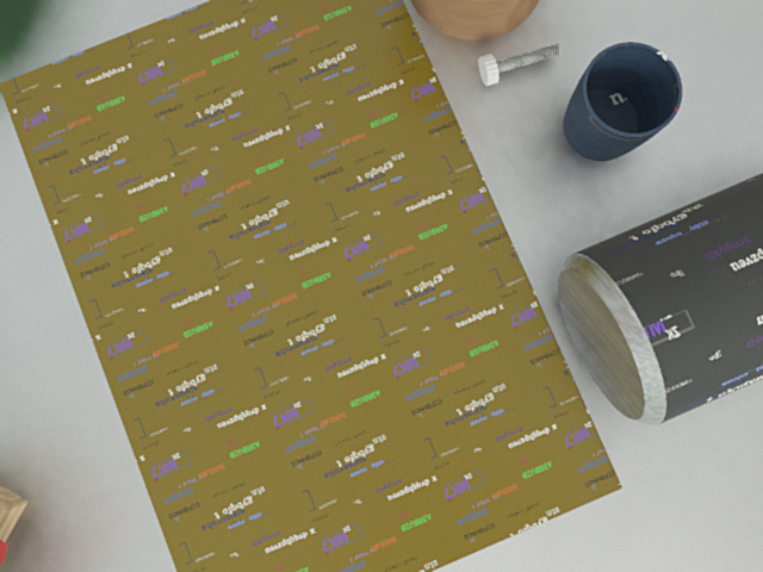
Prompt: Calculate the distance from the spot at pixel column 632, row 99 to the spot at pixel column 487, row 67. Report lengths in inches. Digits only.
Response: 2.5

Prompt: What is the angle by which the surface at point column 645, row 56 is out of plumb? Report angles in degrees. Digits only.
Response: 1

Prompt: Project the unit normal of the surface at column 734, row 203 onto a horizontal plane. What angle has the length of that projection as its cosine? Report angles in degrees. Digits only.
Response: 36

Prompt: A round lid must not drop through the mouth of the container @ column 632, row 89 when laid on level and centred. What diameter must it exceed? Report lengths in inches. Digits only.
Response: 1.3

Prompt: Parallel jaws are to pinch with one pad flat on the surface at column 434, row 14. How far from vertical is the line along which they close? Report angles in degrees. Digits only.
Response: 88

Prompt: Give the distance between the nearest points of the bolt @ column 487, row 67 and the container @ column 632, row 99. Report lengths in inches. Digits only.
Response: 0.7

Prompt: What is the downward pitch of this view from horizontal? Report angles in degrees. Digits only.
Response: 83

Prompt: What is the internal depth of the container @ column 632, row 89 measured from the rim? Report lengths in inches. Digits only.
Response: 1.3

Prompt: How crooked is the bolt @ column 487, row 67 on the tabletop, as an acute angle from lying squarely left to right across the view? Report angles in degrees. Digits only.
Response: 17

